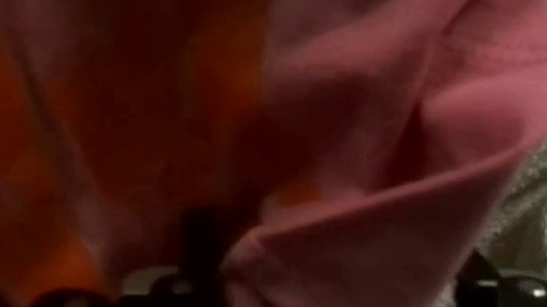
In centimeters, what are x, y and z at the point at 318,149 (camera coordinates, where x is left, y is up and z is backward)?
(-0.8, 0.1, -13.0)

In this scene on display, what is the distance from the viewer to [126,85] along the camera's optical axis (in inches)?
5.31

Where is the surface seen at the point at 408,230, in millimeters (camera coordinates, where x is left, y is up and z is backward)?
(-23, -13, -119)

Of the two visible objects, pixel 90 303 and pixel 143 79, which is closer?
pixel 90 303

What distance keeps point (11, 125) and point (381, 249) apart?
71 mm

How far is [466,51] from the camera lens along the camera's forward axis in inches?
4.91

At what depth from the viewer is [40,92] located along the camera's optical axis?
0.418 feet

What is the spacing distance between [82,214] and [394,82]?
6.5cm

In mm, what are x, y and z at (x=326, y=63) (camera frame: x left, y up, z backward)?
(-9, 16, -123)

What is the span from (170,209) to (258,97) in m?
0.031

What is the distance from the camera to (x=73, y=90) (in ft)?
0.428

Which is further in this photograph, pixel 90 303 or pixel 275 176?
pixel 275 176

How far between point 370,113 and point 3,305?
8.1 centimetres

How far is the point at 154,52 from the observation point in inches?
5.32

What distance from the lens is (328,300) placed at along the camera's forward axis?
128 mm

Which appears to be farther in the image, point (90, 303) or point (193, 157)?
point (193, 157)

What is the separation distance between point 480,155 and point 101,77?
72mm

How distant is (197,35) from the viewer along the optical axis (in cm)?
13.4

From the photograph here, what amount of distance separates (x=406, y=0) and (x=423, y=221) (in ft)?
0.123

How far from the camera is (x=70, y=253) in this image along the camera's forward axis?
129mm

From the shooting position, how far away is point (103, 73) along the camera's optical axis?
133 millimetres
